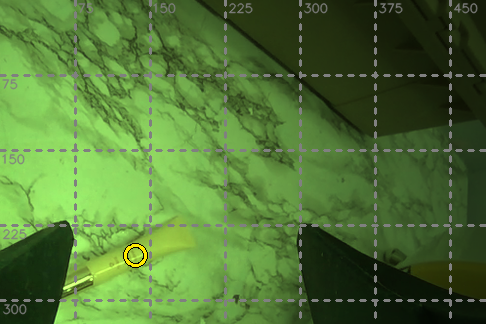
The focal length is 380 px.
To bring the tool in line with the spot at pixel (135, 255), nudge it left.
